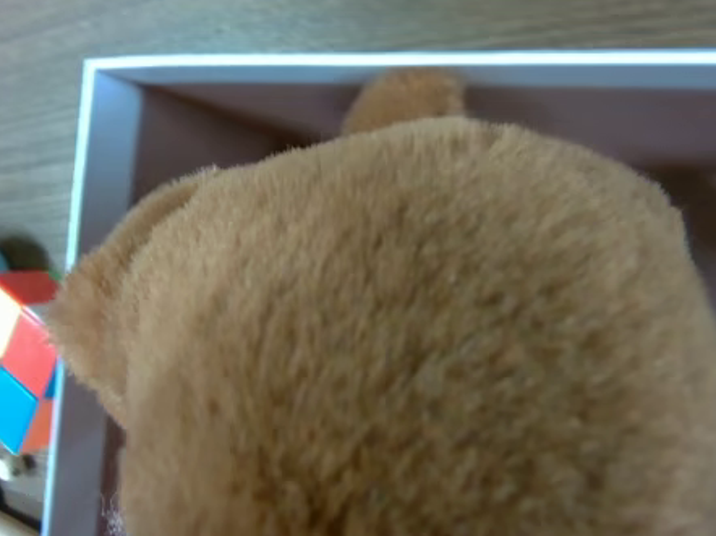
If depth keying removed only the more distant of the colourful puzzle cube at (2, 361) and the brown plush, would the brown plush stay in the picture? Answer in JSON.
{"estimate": "yes"}
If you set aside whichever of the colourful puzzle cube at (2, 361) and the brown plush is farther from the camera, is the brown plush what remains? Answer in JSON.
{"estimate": "yes"}
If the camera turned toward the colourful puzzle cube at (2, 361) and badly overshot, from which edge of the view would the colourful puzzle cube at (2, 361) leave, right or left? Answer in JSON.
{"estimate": "right"}
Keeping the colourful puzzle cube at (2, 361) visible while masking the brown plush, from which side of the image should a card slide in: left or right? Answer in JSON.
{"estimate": "right"}
